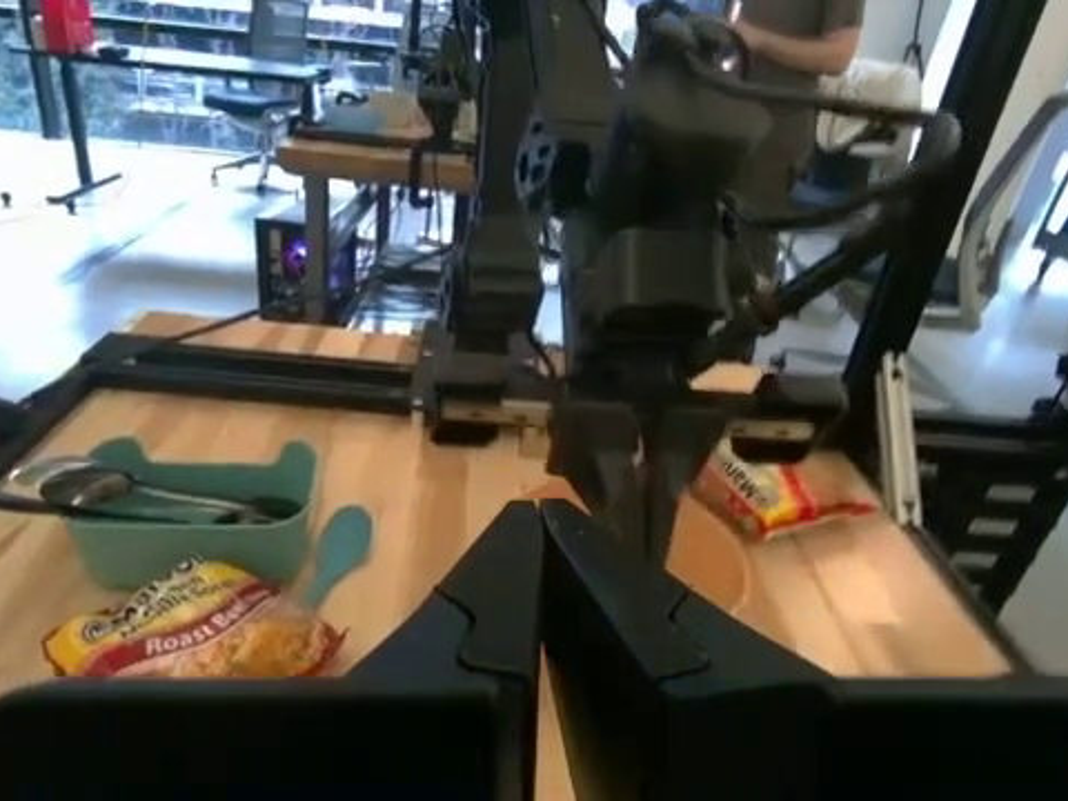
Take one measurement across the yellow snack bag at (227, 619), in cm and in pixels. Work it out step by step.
Actual span: about 13.0 cm
Endpoints: (72, 619), (319, 619)
Span in the image = 319 - 72 = 247 px
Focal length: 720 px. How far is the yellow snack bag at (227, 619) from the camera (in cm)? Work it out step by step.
Depth = focal length * actual span / span in the image = 720 * 13.0 / 247 = 37.9 cm
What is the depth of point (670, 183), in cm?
30.8
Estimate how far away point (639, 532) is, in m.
0.293
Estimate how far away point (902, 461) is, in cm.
62.1
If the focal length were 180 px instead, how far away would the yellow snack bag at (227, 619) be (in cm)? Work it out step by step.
Depth = focal length * actual span / span in the image = 180 * 13.0 / 247 = 9.5 cm
